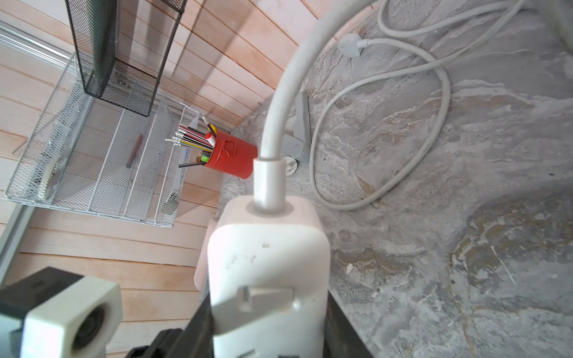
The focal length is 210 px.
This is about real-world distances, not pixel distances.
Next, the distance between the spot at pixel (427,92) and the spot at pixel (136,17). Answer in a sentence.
They're about 0.562 metres apart.
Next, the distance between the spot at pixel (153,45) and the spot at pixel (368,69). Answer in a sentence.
They're about 0.491 metres apart.
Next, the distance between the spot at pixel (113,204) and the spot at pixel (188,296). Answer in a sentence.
They're about 0.331 metres apart.
